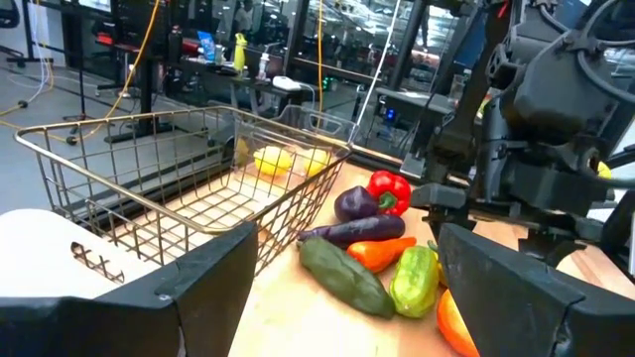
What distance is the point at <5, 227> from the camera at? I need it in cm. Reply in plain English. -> From the viewpoint of this photo, the point at <5, 227> is 22.9 cm away.
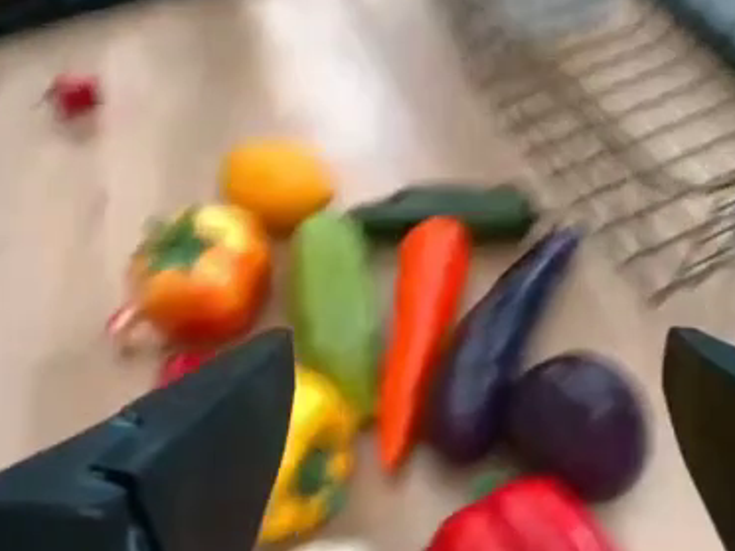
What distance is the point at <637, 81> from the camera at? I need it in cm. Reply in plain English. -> From the viewpoint of this photo, the point at <637, 81> is 47.1 cm away.
